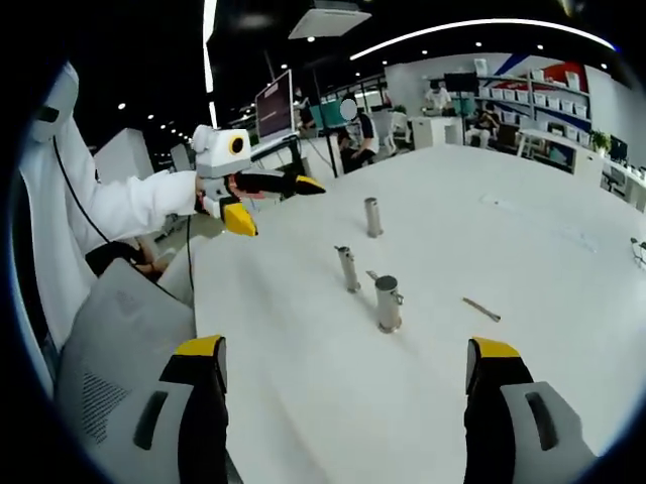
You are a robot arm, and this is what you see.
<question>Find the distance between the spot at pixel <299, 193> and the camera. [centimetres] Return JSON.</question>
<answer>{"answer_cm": 31.0}</answer>
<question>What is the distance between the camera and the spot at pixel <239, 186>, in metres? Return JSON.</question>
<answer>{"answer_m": 0.294}</answer>
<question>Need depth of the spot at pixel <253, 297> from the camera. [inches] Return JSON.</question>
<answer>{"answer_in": 11.6}</answer>
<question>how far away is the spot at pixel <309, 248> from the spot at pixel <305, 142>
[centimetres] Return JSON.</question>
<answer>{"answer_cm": 189.9}</answer>
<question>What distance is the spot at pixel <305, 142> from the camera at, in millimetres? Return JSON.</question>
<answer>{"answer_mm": 1938}</answer>
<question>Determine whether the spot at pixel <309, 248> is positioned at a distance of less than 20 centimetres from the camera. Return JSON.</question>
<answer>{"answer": false}</answer>
